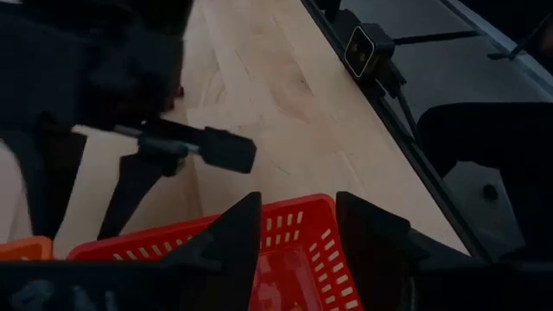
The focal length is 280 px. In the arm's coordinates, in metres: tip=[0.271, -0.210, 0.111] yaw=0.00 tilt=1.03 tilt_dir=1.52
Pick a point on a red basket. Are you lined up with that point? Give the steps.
Red basket: at (302, 279)
Spot straight below the gripper: (279, 285)
Error right in the image ≈ 0.017 m
Error up in the image ≈ 0.004 m
Image right, in the arm's axes = (cos(yaw), sin(yaw)) = (cos(0.00), sin(0.00)) = (1.000, 0.000)
Image up, in the arm's axes = (-sin(yaw), cos(yaw)) = (0.000, 1.000)
Move = error right × image right + error up × image up = 0.017 × (1.000, 0.000) + 0.004 × (0.000, 1.000) = (0.017, 0.004) m
Target = tip + move = (0.271, -0.210) + (0.017, 0.004) = (0.288, -0.206) m
Length of the move = √(0.017² + 0.004²) = 0.017 m
Lined up (within 0.02 m)? 0.017 < 0.02, so yes
